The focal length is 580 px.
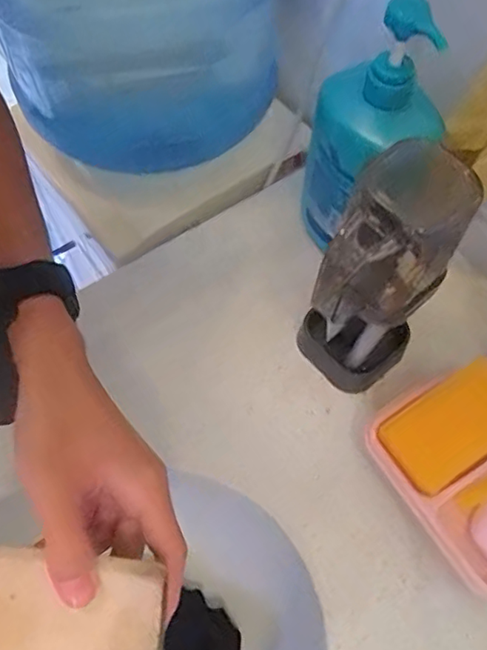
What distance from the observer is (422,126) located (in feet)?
1.430

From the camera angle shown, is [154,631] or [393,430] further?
[393,430]

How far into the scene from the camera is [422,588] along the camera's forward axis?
16.92 inches

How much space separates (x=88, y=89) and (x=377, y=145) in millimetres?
251

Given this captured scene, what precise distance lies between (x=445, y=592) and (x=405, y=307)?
0.220 m

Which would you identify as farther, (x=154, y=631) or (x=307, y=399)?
(x=307, y=399)

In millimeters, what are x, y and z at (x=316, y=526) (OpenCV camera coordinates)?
(58, 161, 457)

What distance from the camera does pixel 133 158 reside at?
1.834ft

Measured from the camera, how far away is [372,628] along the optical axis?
418mm

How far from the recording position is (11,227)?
0.350 meters

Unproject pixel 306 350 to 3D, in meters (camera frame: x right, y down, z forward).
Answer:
(0.056, 0.023, 0.516)

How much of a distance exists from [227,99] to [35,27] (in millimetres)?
172

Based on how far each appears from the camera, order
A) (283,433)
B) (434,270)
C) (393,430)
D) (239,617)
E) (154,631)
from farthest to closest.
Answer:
(239,617), (283,433), (393,430), (434,270), (154,631)

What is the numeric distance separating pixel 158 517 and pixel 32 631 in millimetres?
83

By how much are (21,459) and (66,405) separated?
0.113ft

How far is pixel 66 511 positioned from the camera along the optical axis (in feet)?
0.922

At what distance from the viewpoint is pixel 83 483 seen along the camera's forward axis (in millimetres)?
287

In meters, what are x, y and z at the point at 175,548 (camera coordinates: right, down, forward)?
(-0.037, 0.120, 0.308)

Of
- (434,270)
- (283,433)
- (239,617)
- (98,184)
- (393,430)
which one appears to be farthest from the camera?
(98,184)

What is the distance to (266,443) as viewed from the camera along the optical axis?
49.6 cm

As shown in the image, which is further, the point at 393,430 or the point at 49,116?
the point at 49,116

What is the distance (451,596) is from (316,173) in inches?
14.17

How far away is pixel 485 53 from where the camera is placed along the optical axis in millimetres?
455
